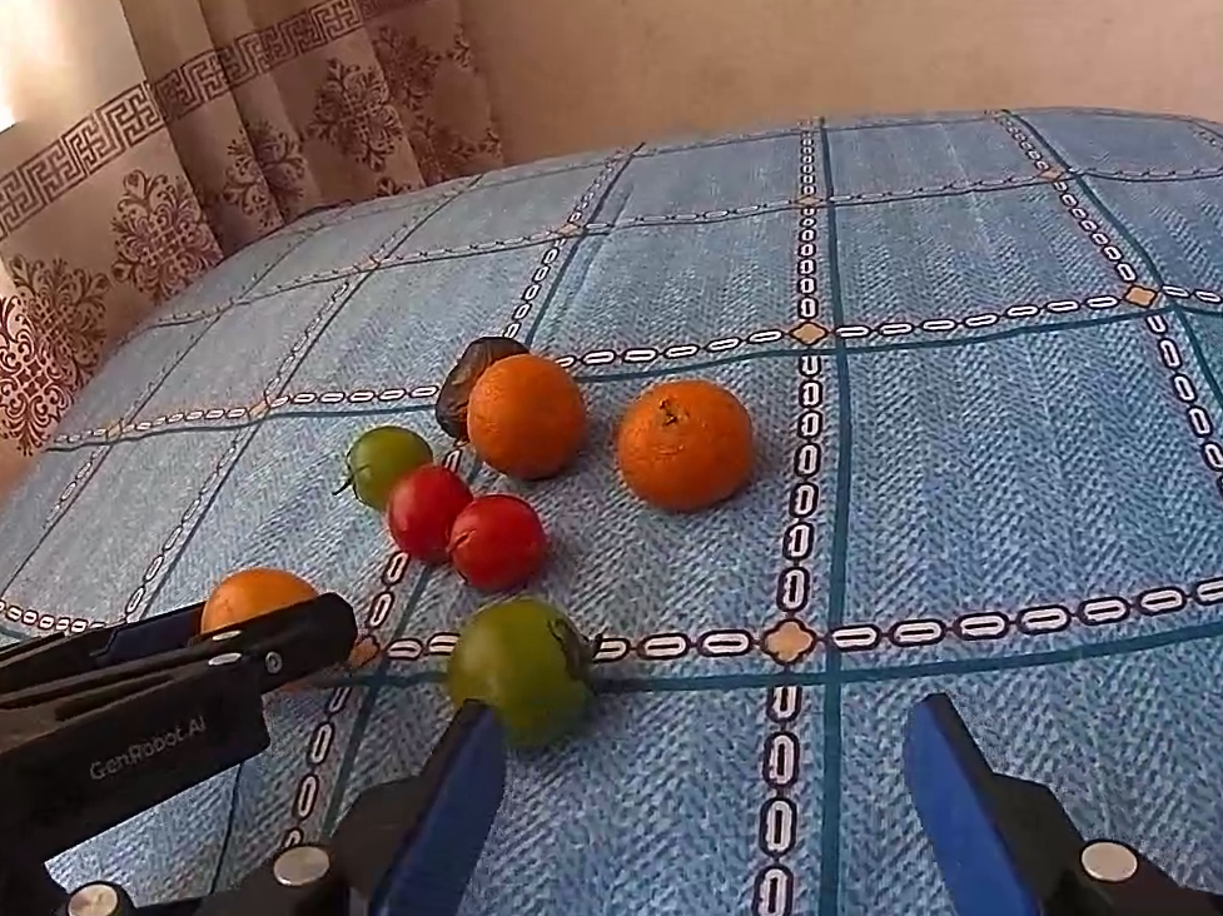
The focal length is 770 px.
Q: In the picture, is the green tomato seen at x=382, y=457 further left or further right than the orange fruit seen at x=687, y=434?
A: Left.
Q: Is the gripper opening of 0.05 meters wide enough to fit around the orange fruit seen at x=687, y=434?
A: Yes.
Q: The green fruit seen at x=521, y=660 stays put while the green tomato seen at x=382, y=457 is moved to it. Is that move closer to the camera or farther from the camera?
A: Closer.
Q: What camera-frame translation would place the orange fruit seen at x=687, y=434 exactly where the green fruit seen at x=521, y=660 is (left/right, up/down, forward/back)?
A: Left 0.036 meters; down 0.054 meters; back 0.043 meters.
